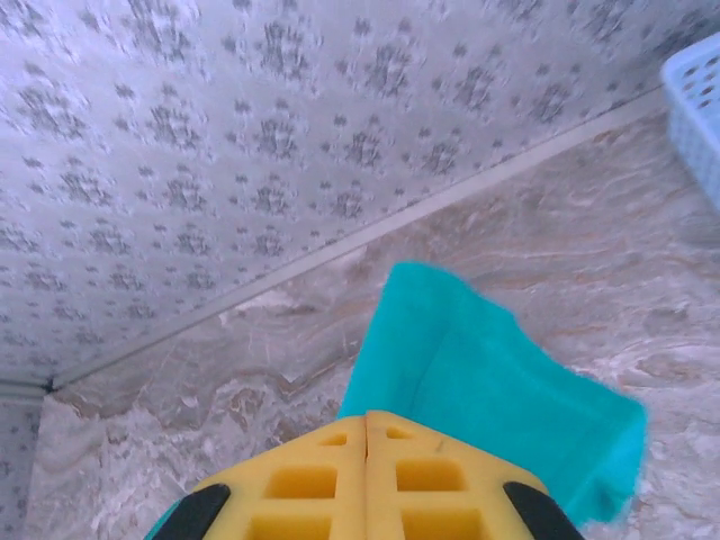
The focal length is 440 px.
What depth does the camera see the spot at pixel (75,42) at?
around 294 millimeters
I want to know how far the spot at pixel (380,53) is from the spot at pixel (30,191).
around 336 millimeters
From where the camera sits, does the spot at pixel (161,173) lie nearer than the spot at pixel (151,511)? (yes/no)
yes
From where this photo was taken, how far away is the spot at pixel (30,191)?
around 396 millimeters
At what distance from the camera does the spot at pixel (648,221) appear?
around 376 millimeters
How far is the spot at pixel (648,221) from the spot at pixel (151,511)?
around 625 millimeters
Am I right that the spot at pixel (380,53) is closer to the camera than the spot at pixel (411,109), or not? (yes/no)
yes
